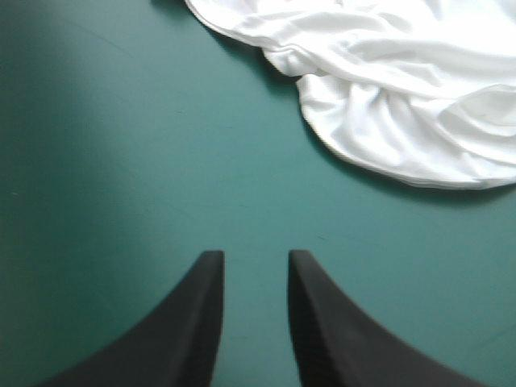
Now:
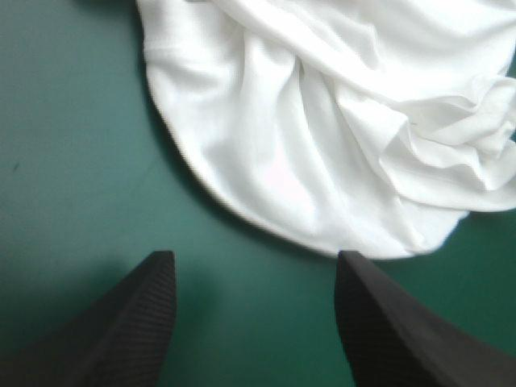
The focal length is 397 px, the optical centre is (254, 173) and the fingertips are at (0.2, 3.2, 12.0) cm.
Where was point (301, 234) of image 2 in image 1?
[387, 166]
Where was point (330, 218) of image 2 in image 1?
[407, 158]
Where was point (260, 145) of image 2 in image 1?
[357, 124]
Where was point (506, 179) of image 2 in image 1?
out of view
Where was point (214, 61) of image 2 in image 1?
[334, 98]
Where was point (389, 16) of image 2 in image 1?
[443, 59]
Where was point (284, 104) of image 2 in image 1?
[375, 110]
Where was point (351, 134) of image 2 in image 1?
[421, 119]
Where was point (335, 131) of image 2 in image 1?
[412, 120]
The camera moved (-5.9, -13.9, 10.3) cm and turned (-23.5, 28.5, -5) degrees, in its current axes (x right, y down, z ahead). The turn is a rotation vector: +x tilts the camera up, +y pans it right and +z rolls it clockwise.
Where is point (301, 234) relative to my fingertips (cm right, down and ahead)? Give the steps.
In image 1: (387, 166)
Lens distortion: small
Corrected for the turn = (387, 166) rotated by (23.5, -28.5, 5) degrees = (192, -4)
Parallax in y = -4 - 234 = -238 px
Pixels from centre = -4 - 173 = -177 px
Depth = (focal length * move down - pixels from centre * move ahead) / parallax = (397 * (-13.9) - (-177) * 10.3) / (-238) = (-5518.3 - (-1823.1)) / (-238) = -3695.2 / (-238) = 15.5 cm
Right of the camera = (x - centre x) * depth / focal length = (301 - 254) * 15.5 / 397 = 1.8 cm
Down from the camera = (y - centre y) * depth / focal length = (234 - 173) * 15.5 / 397 = 2.4 cm
From the fingertips = (right, down, depth) - fingertips = (1.8, 2.4, 15.5) - (0.2, 3.2, 12.0) = (1.6, -0.8, 3.5) cm
Between the fingers? no
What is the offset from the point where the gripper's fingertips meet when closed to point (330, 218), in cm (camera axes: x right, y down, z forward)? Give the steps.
In image 1: (407, 158)
Lens distortion: small
Corrected for the turn = (407, 158) rotated by (23.5, -28.5, 5) degrees = (213, -9)
Parallax in y = -9 - 218 = -227 px
Pixels from centre = -9 - 173 = -182 px
Depth = (focal length * move down - pixels from centre * move ahead) / parallax = (397 * (-13.9) - (-182) * 10.3) / (-227) = (-5518.3 - (-1874.6)) / (-227) = -3643.7 / (-227) = 16.1 cm
Right of the camera = (x - centre x) * depth / focal length = (330 - 254) * 16.1 / 397 = 3.1 cm
Down from the camera = (y - centre y) * depth / focal length = (218 - 173) * 16.1 / 397 = 1.8 cm
From the fingertips = (right, down, depth) - fingertips = (3.1, 1.8, 16.1) - (0.2, 3.2, 12.0) = (2.9, -1.4, 4.1) cm
Between the fingers? no
